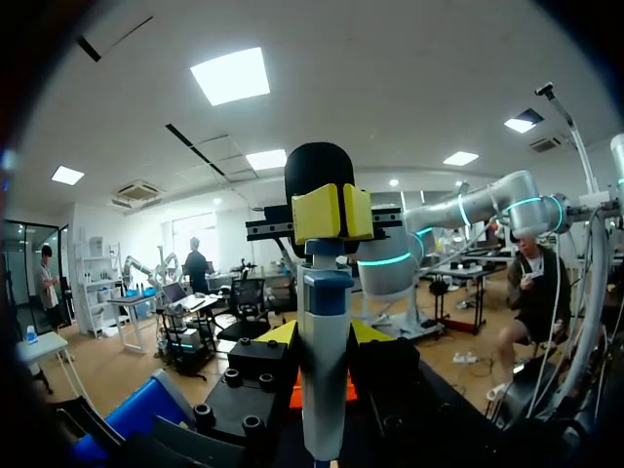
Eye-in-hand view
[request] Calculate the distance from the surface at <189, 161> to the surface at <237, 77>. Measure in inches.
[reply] 69.4
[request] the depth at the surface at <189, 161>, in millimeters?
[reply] 2400
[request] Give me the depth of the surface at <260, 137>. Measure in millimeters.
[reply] 2344
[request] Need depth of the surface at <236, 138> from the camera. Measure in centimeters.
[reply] 221.5
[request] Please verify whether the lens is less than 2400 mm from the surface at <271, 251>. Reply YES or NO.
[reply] NO
